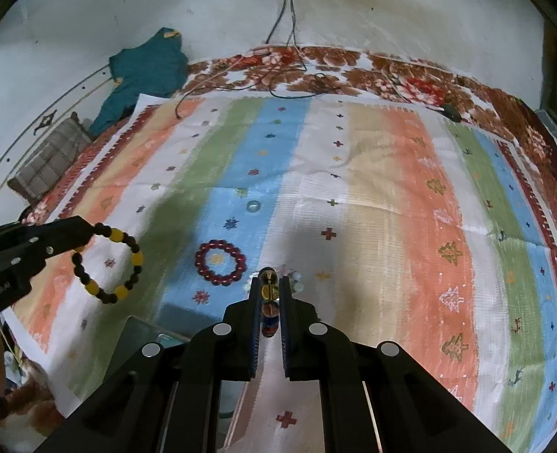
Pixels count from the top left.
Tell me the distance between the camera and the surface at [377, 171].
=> 0.367 meters
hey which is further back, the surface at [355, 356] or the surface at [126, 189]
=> the surface at [126, 189]
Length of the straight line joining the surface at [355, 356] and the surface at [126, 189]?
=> 0.511 meters
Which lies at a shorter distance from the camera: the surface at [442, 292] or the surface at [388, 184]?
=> the surface at [442, 292]
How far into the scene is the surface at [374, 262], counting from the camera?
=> 0.272 meters
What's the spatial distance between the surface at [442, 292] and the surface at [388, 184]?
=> 0.193 meters
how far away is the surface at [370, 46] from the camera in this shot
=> 0.633 meters
